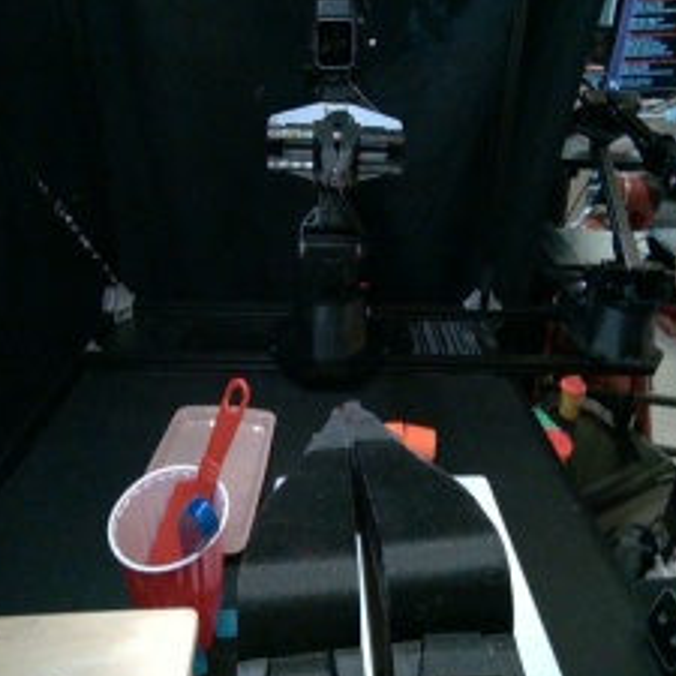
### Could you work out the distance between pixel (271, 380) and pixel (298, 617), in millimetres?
Best guess: 581 millimetres.

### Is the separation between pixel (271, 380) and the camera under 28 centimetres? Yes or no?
No.

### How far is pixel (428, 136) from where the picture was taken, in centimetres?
The depth is 80.5 centimetres.

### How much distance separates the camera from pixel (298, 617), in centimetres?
Depth: 6.9 centimetres.

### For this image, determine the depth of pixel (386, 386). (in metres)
Roughly 0.637 metres.

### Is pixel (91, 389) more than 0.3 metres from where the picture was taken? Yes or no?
Yes.

